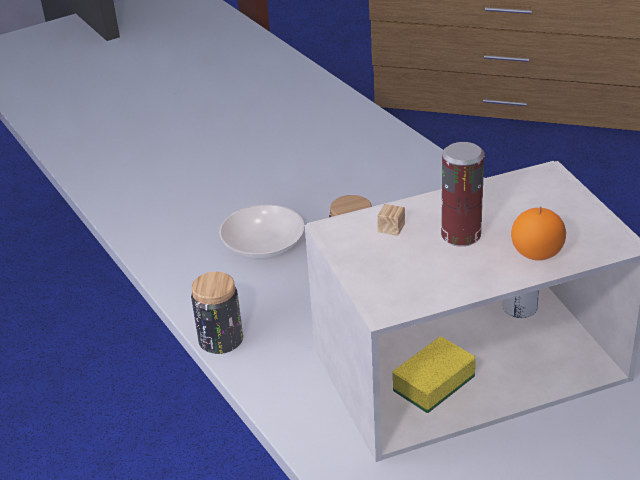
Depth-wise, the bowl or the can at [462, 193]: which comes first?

The can.

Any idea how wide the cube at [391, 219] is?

~0.04 m.

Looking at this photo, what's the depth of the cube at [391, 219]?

~1.42 m.

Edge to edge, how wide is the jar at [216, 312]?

~0.07 m.

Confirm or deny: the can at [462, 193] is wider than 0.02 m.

Yep.

